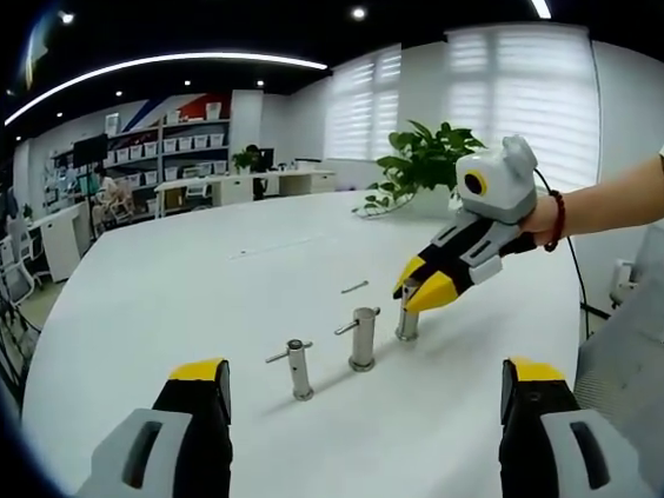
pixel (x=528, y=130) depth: 1.55 m
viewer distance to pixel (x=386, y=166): 0.81 m
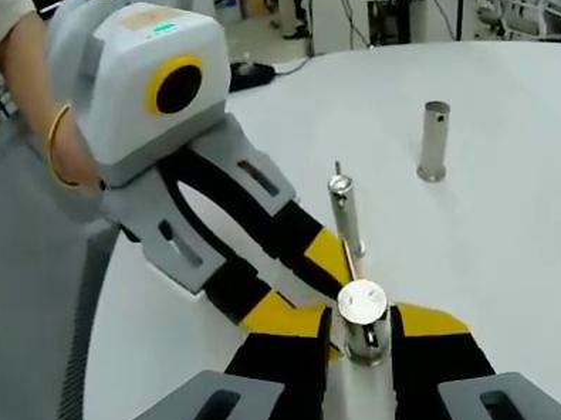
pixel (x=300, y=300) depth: 0.18 m
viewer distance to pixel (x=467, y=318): 0.14 m
